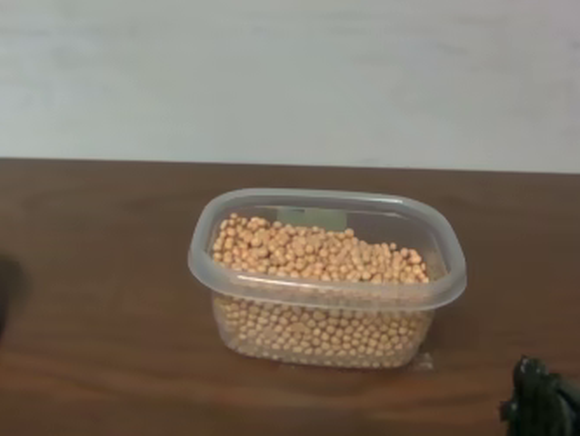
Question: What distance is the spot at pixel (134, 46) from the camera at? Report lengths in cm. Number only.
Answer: 56.4

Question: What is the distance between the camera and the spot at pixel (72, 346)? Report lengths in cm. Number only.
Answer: 35.4

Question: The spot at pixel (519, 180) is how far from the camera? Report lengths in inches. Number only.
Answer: 24.5

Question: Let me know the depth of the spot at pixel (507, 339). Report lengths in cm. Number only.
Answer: 39.4

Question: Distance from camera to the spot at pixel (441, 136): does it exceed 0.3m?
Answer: Yes

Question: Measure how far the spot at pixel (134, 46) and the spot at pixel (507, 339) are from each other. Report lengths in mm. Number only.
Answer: 429

